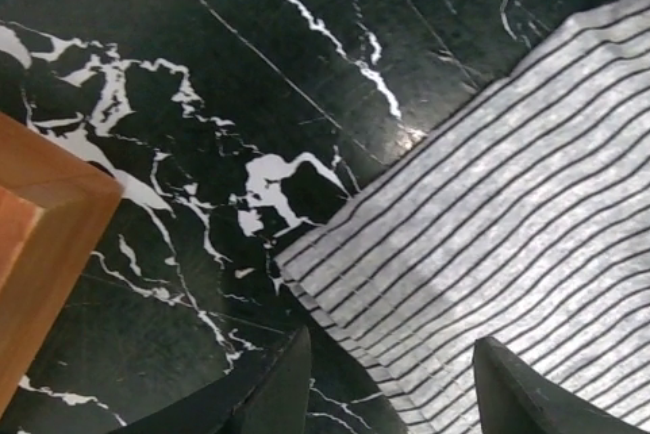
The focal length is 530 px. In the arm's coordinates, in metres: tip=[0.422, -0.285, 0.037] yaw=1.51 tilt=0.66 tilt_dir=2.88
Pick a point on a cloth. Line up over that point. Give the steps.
Cloth: at (618, 214)
Where the gripper would land: (388, 331)
Gap right in the image ≈ 0.072 m
Gap up in the image ≈ 0.036 m
Image right, in the arm's axes = (cos(yaw), sin(yaw)) = (cos(1.51), sin(1.51)) = (0.061, 0.998)
Image up, in the arm's axes = (-sin(yaw), cos(yaw)) = (-0.998, 0.061)
Move = gap right · image right + gap up · image up = 0.072 · (0.061, 0.998) + 0.036 · (-0.998, 0.061) = (-0.032, 0.074) m
Target = tip + move = (0.422, -0.285) + (-0.032, 0.074) = (0.390, -0.211) m
Length of the move = √((-0.032)² + 0.074²) = 0.081 m
Lined up before moving (within 0.02 m)? 0.081 ≥ 0.02, so no
